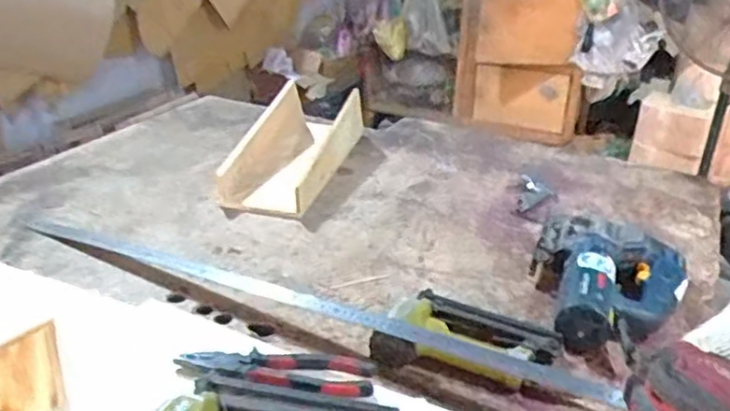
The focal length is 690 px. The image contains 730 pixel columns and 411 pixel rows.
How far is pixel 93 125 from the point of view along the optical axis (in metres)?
1.99

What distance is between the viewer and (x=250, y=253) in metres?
0.96

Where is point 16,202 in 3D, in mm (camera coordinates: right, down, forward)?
(-534, -5, 1065)

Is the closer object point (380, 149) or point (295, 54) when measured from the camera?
point (380, 149)

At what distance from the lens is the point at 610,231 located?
2.961 ft

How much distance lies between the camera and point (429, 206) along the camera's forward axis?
1099mm

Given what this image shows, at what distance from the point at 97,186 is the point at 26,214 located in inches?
5.38

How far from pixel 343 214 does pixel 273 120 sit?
21.3 centimetres

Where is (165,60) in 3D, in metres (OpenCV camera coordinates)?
(-0.668, -0.487, 2.328)

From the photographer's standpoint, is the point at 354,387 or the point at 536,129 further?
the point at 536,129

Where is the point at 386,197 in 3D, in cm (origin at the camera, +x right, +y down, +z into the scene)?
(3.5, -1.3, 111.7)

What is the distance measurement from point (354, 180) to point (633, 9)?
5.316 ft

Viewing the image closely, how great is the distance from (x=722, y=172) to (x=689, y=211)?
1.54 m

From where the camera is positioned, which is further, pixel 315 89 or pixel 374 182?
pixel 315 89

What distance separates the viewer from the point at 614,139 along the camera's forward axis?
267.1 cm

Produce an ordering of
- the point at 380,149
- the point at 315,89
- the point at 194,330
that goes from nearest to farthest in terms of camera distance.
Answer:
the point at 194,330 < the point at 380,149 < the point at 315,89

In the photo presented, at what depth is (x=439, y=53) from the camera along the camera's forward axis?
111.95 inches

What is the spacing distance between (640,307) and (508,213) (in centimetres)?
30.2

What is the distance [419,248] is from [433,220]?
93mm

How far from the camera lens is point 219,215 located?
1052 millimetres

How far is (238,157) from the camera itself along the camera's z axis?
1.10m

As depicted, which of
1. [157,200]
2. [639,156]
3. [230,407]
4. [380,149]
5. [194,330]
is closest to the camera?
[230,407]

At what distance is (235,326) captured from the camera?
0.80 meters
